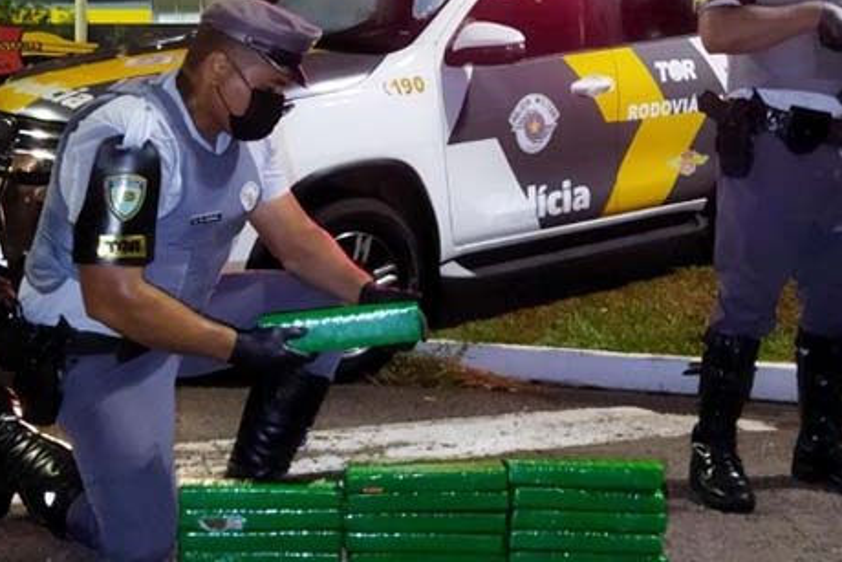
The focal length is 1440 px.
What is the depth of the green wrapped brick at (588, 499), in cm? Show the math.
Opposite edges: (511, 498), (667, 502)
Physical size ≈ 38.0 cm
Size in the image = √((667 - 511)² + (502 - 498)²) = 156 px
Distance = focal length · physical size / size in the image = 1440 · 38.0 / 156 = 350.8 cm
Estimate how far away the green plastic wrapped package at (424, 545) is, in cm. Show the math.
Opposite edges: (344, 546), (505, 546)
Physical size ≈ 38.8 cm
Size in the image = 505 - 344 = 161 px
Distance = focal length · physical size / size in the image = 1440 · 38.8 / 161 = 347.0 cm
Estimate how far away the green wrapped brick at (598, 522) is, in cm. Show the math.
Opposite edges: (510, 519), (667, 523)
Physical size ≈ 38.1 cm
Size in the image = √((667 - 510)² + (523 - 519)²) = 157 px
Distance = focal length · physical size / size in the image = 1440 · 38.1 / 157 = 349.5 cm
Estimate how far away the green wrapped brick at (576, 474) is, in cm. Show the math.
Opposite edges: (506, 472), (664, 475)
Physical size ≈ 38.6 cm
Size in the image = √((664 - 506)² + (475 - 472)²) = 158 px
Distance = focal length · physical size / size in the image = 1440 · 38.6 / 158 = 351.8 cm
